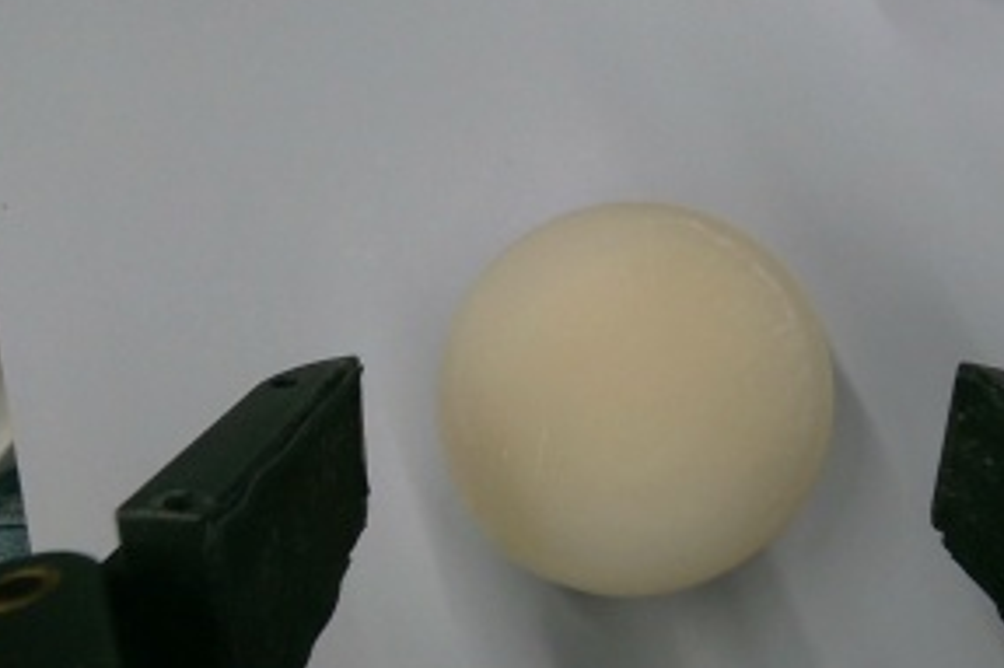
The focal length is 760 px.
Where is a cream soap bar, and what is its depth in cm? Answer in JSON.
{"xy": [638, 396], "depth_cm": 11.4}
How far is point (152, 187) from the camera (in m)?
0.177
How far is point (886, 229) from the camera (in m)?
0.161
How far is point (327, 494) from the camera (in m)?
0.078
